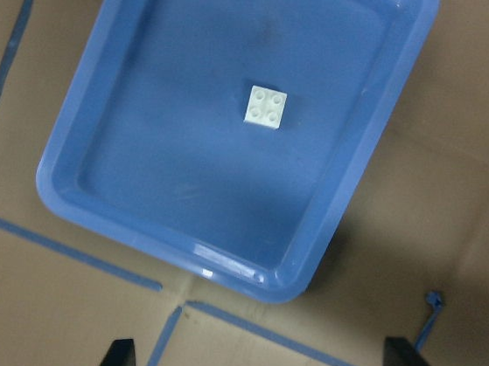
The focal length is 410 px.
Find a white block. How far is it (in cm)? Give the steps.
Position in the image: (265, 107)
Opposite edges: (261, 124), (270, 89)
Size in pixels = sqrt((270 - 261)**2 + (124 - 89)**2) = 36 px
Real size ~ 3.3 cm
Distance from the camera = focal length * real size / size in pixels = 410 * 3.3 / 36 = 37.6 cm
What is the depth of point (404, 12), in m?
0.37
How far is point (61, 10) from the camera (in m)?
0.38
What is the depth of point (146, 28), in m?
0.38
